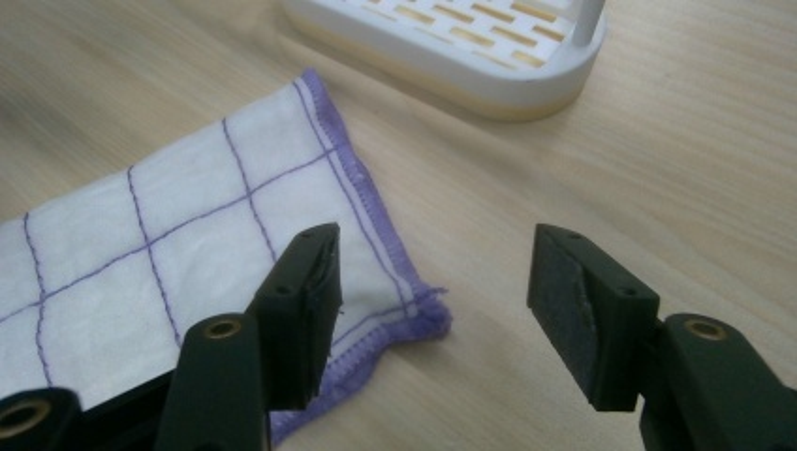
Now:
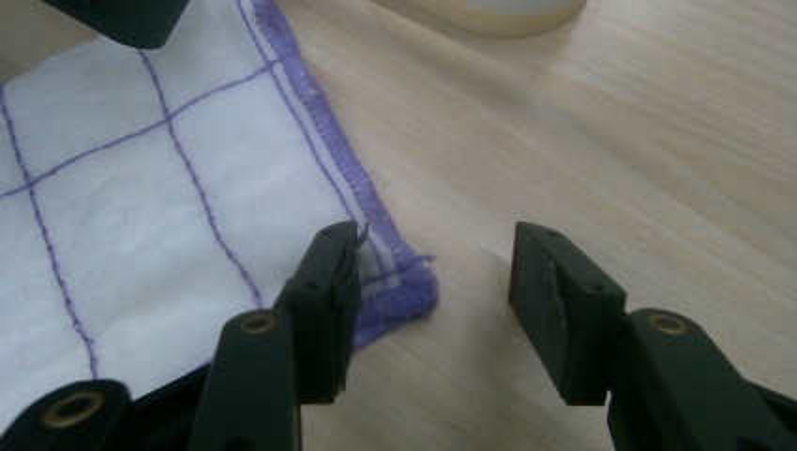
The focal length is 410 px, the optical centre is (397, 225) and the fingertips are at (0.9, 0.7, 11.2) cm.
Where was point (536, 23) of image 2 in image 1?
[539, 112]
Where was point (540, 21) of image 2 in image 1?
[542, 110]
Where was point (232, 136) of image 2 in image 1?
[297, 209]
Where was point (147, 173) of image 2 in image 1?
[233, 237]
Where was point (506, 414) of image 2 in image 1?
[514, 433]
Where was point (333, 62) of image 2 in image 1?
[375, 145]
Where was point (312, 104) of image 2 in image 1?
[360, 185]
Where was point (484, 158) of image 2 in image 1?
[496, 223]
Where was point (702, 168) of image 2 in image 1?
[680, 231]
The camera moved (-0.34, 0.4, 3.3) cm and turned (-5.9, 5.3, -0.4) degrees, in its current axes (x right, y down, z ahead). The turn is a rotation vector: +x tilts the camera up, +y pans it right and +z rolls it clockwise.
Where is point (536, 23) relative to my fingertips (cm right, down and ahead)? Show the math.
In image 1: (539, 112)
Lens distortion: small
Without the rotation = (539, 112) rotated by (5.9, -5.3, 0.4) degrees = (503, 70)
Disparity in y = 70 - 23 = 47 px
Pixels from centre = 70 - 225 = -155 px
Depth = (focal length × move down - pixels from centre × move ahead) / disparity = (410 × 0.4 - (-155) × 3.3) / 47 = (164 - (-511.5)) / 47 = 675.5 / 47 = 14.4 cm
Right of the camera = (x - centre x) × depth / focal length = (536 - 397) × 14.4 / 410 = 4.9 cm
Down from the camera = (y - centre y) × depth / focal length = (23 - 225) × 14.4 / 410 = -7.1 cm
From the fingertips = (right, down, depth) - fingertips = (4.9, -7.1, 14.4) - (0.9, 0.7, 11.2) = (4.0, -7.8, 3.2) cm
Between the fingers? no
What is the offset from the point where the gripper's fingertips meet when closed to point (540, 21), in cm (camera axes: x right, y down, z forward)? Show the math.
In image 1: (542, 110)
Lens distortion: small
Without the rotation = (542, 110) rotated by (5.9, -5.3, 0.4) degrees = (506, 68)
Disparity in y = 68 - 21 = 47 px
Pixels from centre = 68 - 225 = -157 px
Depth = (focal length × move down - pixels from centre × move ahead) / disparity = (410 × 0.4 - (-157) × 3.3) / 47 = (164 - (-518.1)) / 47 = 682.1 / 47 = 14.5 cm
Right of the camera = (x - centre x) × depth / focal length = (540 - 397) × 14.5 / 410 = 5.1 cm
Down from the camera = (y - centre y) × depth / focal length = (21 - 225) × 14.5 / 410 = -7.2 cm
From the fingertips = (right, down, depth) - fingertips = (5.1, -7.2, 14.5) - (0.9, 0.7, 11.2) = (4.2, -7.9, 3.3) cm
Between the fingers? no
